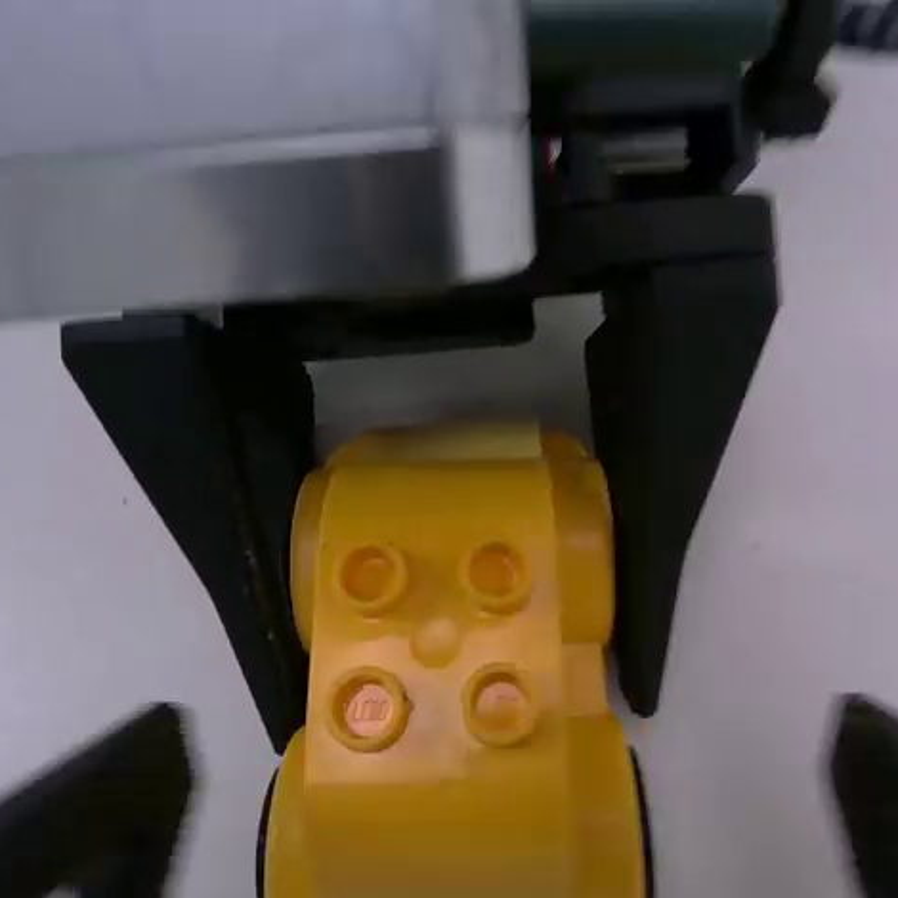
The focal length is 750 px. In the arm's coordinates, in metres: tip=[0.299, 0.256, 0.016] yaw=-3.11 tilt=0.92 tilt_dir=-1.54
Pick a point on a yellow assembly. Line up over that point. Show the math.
Yellow assembly: pixel (434, 642)
Where the gripper would land: (508, 742)
Offset right in the picture ~ -0.011 m
Offset up in the picture ~ 0.012 m
Picture right, in the arm's axes = (cos(yaw), sin(yaw)) = (cos(-3.11), sin(-3.11)) = (-1.000, -0.032)
Picture up, in the arm's axes = (-sin(yaw), cos(yaw)) = (0.032, -1.000)
Move = offset right * picture right + offset up * picture up = -0.011 * (-1.000, -0.032) + 0.012 * (0.032, -1.000) = (0.011, -0.012) m
Goal = tip + move = (0.299, 0.256) + (0.011, -0.012) = (0.310, 0.244) m
Length of the move = sqrt(0.011**2 + (-0.012)**2) = 0.016 m
Lined up before the move (within 0.02 m)? 0.016 < 0.02, so yes
